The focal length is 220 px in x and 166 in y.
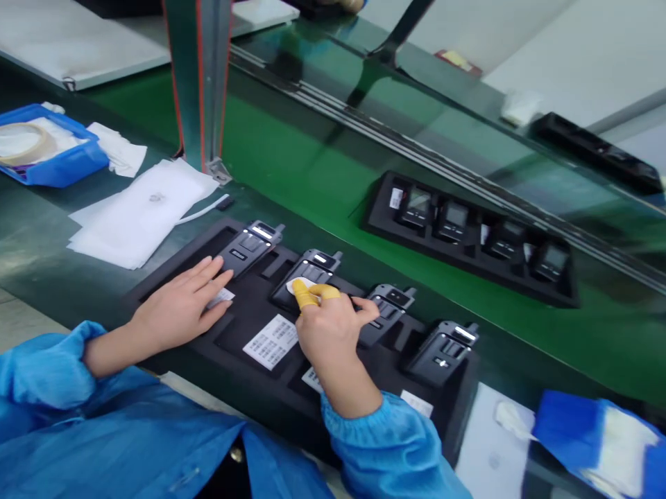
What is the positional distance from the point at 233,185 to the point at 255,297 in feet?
0.885

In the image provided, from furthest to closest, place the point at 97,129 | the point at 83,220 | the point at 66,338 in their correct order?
the point at 97,129, the point at 83,220, the point at 66,338

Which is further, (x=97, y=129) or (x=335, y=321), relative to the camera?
(x=97, y=129)

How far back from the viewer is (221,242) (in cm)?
30.2

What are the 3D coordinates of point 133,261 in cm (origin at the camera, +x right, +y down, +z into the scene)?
(-28.2, 2.4, 25.1)

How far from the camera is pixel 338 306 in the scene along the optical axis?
0.266m

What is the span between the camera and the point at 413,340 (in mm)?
392

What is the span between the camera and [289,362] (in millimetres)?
286

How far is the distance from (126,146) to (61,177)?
13.5 centimetres

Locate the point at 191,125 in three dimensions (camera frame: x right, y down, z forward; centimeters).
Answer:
(-18.9, -22.6, 26.6)

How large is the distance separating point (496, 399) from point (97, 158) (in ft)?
2.664

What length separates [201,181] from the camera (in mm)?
346

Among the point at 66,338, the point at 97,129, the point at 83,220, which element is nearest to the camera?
the point at 66,338

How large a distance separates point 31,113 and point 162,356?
1.666ft

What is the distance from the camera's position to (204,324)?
0.228 m

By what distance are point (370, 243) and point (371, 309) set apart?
0.712 feet

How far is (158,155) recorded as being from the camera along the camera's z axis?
331 mm

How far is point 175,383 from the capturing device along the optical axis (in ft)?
0.749

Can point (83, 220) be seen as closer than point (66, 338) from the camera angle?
No

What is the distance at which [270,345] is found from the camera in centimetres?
29.4

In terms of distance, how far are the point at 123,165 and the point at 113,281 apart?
0.264 metres

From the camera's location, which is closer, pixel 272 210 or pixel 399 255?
pixel 272 210

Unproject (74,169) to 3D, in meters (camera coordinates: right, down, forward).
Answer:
(-0.376, -0.161, 0.234)
